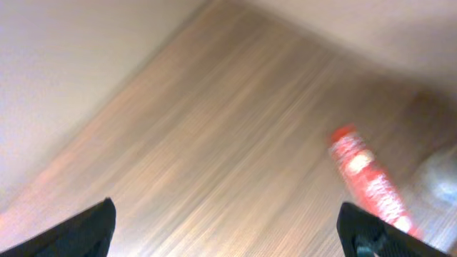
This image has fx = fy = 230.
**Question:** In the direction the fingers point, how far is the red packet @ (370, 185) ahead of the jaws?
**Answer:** ~0.157 m

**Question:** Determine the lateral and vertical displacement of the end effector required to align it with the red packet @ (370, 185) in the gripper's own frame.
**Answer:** 0.176 m to the right, then 0.110 m down

